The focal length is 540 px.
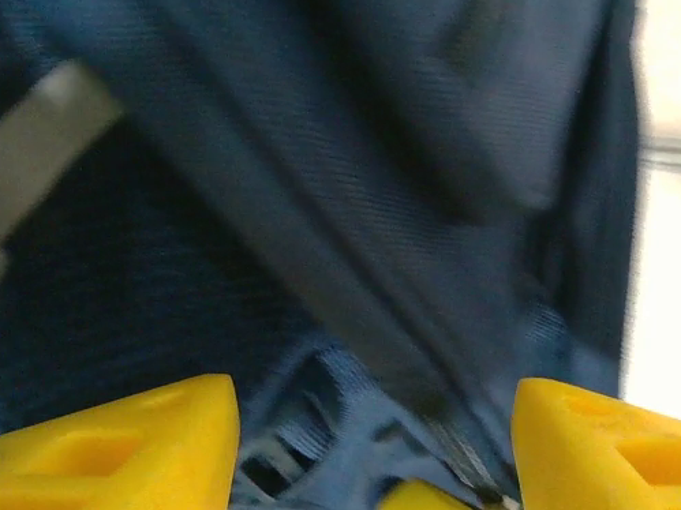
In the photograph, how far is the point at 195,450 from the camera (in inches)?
3.02

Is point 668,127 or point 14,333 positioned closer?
point 14,333

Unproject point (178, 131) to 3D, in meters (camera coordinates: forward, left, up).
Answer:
(0.068, 0.020, 0.016)

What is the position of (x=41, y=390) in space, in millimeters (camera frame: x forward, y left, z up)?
(81, 44, -20)

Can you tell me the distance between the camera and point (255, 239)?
7.9 cm

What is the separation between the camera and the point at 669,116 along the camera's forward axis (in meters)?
0.662

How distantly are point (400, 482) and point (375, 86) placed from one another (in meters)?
0.120

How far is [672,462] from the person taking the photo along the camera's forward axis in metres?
0.069

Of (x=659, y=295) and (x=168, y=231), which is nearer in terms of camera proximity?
(x=168, y=231)

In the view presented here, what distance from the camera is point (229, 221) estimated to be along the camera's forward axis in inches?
3.02

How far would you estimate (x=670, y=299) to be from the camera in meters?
0.669

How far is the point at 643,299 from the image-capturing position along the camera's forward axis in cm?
68.2

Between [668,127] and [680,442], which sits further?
[668,127]

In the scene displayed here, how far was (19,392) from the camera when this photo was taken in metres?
0.079

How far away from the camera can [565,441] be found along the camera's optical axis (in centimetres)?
7.0

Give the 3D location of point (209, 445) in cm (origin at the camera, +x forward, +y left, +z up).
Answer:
(8.3, 2.0, -2.9)

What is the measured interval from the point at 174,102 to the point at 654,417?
7.7 cm

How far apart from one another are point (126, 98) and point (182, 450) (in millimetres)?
46

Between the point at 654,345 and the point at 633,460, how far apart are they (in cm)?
69.6

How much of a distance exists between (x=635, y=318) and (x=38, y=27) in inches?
29.66
